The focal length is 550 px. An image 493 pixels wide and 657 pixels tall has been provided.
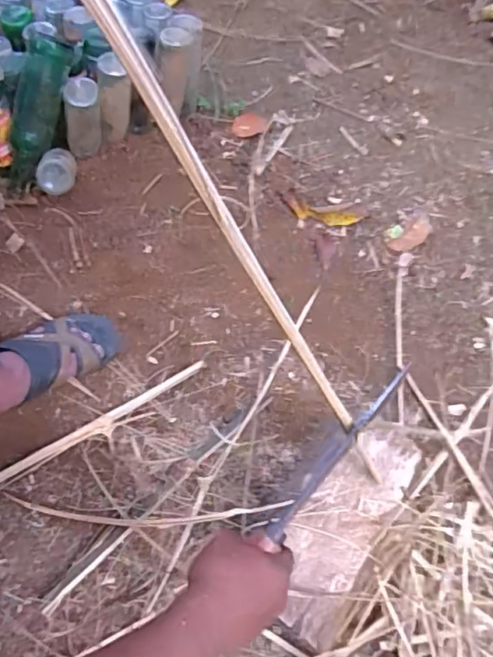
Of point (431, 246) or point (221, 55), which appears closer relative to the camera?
point (431, 246)

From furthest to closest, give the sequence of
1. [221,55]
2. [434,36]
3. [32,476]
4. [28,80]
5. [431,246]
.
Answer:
[434,36]
[221,55]
[431,246]
[28,80]
[32,476]

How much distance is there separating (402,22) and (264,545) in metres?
1.43

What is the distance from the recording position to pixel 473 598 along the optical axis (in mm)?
704

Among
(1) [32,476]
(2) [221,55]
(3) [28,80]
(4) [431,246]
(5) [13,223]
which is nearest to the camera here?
(1) [32,476]

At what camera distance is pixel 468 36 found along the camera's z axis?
1496mm

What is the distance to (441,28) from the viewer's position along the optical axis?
148.4cm

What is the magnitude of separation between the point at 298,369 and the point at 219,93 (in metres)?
0.67

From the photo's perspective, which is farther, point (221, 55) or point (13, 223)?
point (221, 55)

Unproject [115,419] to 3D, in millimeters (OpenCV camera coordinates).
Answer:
(-197, 134, 794)

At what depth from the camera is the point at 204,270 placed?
945mm

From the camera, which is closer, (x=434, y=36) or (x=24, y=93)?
(x=24, y=93)

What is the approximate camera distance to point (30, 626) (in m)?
0.66

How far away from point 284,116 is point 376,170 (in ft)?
0.76

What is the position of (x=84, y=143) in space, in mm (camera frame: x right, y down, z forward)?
(-296, -335, 958)

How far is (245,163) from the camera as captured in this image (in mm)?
1098

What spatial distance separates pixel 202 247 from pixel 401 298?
35.5 centimetres

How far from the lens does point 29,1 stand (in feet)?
3.17

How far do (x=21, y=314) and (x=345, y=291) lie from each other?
0.55 meters

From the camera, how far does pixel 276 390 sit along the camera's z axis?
0.87 m

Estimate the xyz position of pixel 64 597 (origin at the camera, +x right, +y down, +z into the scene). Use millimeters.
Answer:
(-235, 342, 681)

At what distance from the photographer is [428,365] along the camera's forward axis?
3.049 feet
